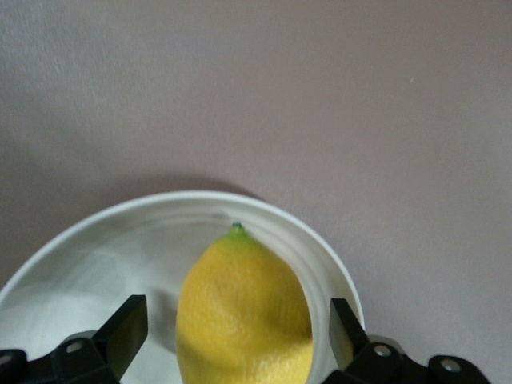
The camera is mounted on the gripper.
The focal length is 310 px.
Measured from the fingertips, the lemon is 44mm away.
